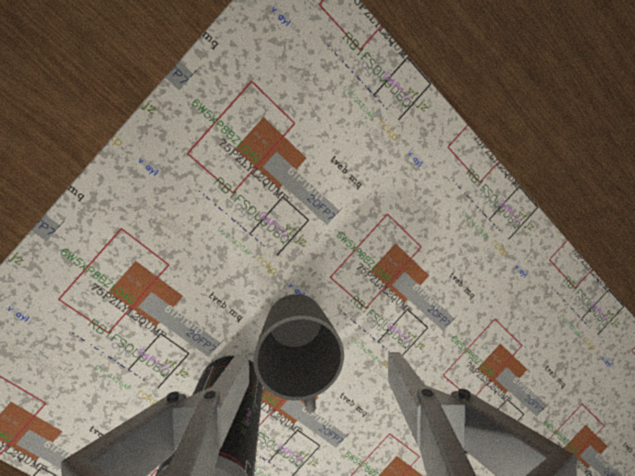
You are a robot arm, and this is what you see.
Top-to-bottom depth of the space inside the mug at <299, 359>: 6.9 cm
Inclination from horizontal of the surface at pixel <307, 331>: 0 degrees
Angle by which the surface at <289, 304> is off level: 84 degrees
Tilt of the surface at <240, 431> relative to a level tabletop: 90 degrees
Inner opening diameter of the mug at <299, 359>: 6.8 cm
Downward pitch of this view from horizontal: 79 degrees
